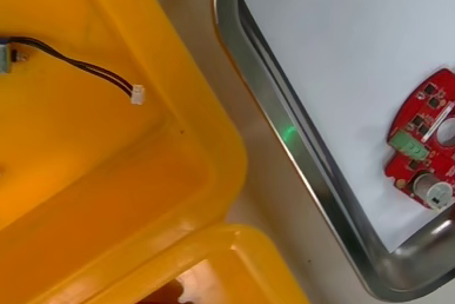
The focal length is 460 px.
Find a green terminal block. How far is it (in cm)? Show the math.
Position in the image: (401, 140)
Edges: (393, 135), (426, 158)
Size in pixels = √((426 - 393)² + (158 - 135)²) = 40 px
Physical size ≈ 2.4 cm
Depth = focal length × physical size / size in pixels = 460 × 2.4 / 40 = 27.6 cm
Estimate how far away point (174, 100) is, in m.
0.169
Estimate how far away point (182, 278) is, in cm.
28.5
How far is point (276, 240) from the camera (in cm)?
29.5
